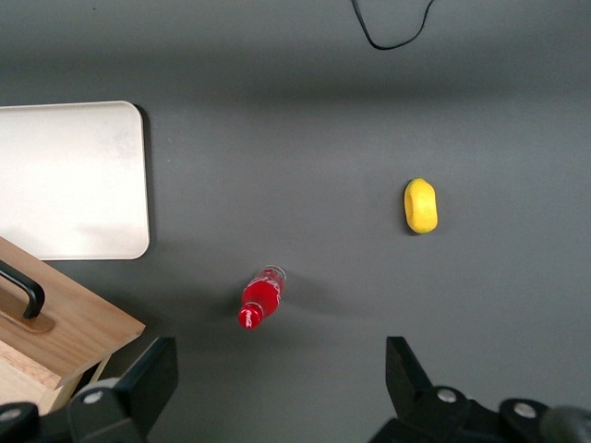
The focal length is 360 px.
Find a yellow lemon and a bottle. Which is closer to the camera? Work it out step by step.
Yellow lemon: at (419, 193), depth: about 54.0 cm
Bottle: at (261, 295), depth: about 47.1 cm
Compare the depths: 47.1 < 54.0
Closer: bottle
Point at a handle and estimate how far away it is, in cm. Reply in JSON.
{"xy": [33, 290], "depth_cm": 35.0}
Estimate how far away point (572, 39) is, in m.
0.552
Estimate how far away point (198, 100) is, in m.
0.594
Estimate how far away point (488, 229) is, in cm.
58.4
